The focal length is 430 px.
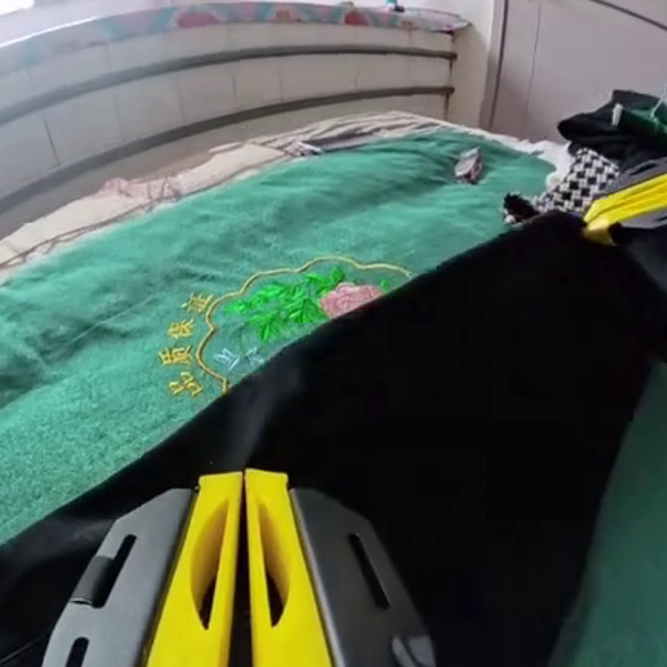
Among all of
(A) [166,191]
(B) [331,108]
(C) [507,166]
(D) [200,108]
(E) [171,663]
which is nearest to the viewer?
(E) [171,663]

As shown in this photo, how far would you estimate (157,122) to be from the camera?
4.308 ft

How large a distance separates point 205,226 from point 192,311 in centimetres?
16.8

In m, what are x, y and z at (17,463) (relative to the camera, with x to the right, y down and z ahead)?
(-0.240, 0.085, 0.261)

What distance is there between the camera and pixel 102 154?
122.1 cm

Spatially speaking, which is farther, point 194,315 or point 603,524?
point 194,315

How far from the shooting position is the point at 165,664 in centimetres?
5.3

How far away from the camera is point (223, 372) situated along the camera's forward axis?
0.355 metres

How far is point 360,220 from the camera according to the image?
58.9 cm

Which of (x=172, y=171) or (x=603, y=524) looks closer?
(x=603, y=524)

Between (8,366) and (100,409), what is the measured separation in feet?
0.445

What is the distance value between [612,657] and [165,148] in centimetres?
161.5

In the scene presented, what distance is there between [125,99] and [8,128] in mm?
362

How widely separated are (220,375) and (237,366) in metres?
0.017

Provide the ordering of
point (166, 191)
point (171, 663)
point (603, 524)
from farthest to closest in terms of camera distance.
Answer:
1. point (166, 191)
2. point (603, 524)
3. point (171, 663)

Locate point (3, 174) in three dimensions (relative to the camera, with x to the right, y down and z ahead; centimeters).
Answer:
(-87.7, -53.3, 100.3)

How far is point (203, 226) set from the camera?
54.0 cm

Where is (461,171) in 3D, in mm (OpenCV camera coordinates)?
(237, -305, 792)

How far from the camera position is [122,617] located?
0.195 feet

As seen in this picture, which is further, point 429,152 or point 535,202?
point 429,152

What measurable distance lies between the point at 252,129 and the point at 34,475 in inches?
63.72

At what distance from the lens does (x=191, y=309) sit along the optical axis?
1.380 ft

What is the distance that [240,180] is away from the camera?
67.1cm
